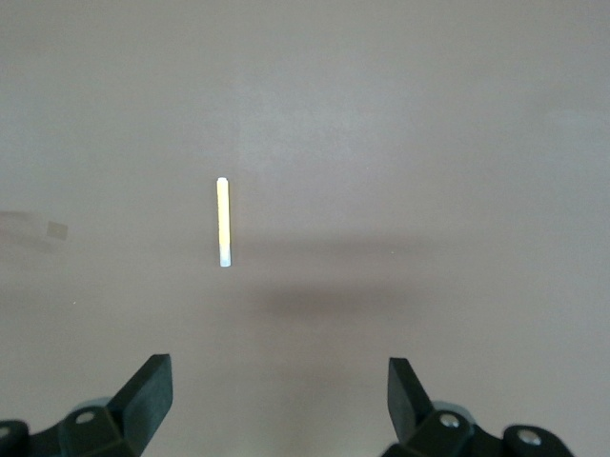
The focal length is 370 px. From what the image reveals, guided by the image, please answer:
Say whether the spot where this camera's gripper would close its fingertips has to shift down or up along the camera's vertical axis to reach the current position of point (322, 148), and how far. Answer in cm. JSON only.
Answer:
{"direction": "up", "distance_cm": 17.9}

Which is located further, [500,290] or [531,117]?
[500,290]

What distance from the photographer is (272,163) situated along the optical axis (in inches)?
21.32

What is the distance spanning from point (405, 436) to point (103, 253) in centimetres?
56.0

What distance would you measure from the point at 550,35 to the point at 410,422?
0.607m

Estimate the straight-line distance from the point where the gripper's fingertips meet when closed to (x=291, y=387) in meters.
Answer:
0.468

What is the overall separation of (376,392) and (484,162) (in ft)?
1.294

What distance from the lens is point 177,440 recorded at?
602mm

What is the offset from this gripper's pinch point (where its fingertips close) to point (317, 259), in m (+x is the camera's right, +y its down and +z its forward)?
(0.027, -0.015, 0.397)

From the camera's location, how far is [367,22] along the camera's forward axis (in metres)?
0.514

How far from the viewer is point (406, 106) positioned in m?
0.530

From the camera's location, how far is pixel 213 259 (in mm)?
561

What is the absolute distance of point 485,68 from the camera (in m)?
0.522

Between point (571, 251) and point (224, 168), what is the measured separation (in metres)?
0.539

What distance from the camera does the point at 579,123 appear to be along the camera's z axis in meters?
0.532

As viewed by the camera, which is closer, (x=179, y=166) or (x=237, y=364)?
(x=179, y=166)

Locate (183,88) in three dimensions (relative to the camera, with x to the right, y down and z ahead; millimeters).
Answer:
(-178, -204, 527)

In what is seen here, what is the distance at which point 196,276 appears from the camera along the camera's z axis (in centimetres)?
56.5

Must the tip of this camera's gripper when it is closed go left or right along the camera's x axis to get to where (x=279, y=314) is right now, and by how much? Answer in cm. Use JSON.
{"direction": "left", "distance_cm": 3.2}

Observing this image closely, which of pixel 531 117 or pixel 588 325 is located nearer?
pixel 531 117

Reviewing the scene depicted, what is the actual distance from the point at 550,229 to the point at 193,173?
542 mm

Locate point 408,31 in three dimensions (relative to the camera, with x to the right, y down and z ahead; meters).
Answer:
(0.142, -0.280, 0.516)

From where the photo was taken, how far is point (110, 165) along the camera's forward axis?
0.542m

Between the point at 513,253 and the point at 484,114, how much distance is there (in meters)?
0.213

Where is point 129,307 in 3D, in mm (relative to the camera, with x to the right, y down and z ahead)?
(-278, 120, 572)
